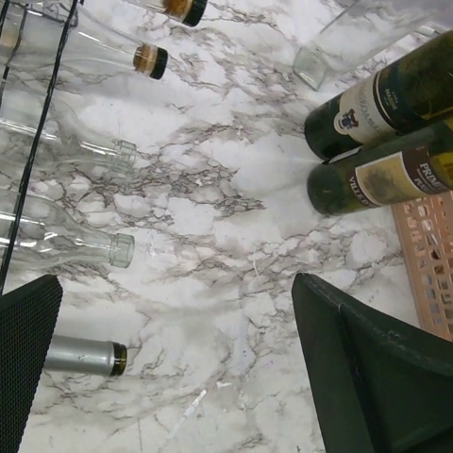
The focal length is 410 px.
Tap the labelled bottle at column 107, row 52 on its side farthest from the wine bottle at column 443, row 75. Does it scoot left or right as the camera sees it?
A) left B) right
B
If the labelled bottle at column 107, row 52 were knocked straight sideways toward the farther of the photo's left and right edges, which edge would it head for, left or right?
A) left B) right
B
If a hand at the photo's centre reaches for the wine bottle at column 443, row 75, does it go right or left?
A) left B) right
B
